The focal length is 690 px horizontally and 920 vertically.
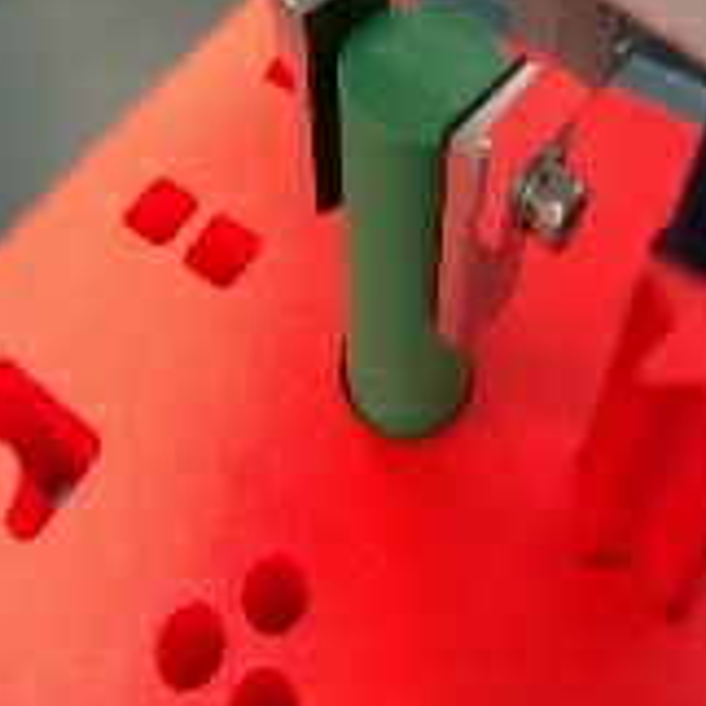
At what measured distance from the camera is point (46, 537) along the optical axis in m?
0.162

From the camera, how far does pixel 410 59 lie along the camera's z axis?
12.6cm

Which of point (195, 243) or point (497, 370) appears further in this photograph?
point (195, 243)

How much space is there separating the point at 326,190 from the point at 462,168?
47mm

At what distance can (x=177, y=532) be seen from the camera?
16.2cm

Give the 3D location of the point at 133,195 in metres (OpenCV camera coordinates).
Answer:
(-0.069, -0.037, 0.217)

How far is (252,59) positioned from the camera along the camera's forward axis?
0.248 meters

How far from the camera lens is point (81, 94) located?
321mm

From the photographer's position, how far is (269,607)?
165mm

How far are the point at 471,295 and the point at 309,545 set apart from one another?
0.061 meters

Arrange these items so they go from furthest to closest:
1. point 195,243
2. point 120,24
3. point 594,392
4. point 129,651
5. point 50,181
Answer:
point 120,24, point 50,181, point 195,243, point 594,392, point 129,651

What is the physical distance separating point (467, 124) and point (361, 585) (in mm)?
81

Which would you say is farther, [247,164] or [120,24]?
[120,24]

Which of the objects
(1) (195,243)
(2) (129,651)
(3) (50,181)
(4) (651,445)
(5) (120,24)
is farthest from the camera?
(5) (120,24)

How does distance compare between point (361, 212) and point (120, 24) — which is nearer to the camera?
point (361, 212)

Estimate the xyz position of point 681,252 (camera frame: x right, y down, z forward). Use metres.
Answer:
(0.093, -0.021, 0.189)

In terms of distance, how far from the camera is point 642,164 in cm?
21.7

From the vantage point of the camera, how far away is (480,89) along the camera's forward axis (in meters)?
0.122

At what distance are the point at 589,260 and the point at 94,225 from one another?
149 millimetres

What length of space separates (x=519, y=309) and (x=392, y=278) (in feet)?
0.206

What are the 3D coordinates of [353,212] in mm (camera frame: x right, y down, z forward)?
(0, -21, 137)

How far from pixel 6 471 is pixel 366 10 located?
0.396 ft

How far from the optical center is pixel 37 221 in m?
0.213
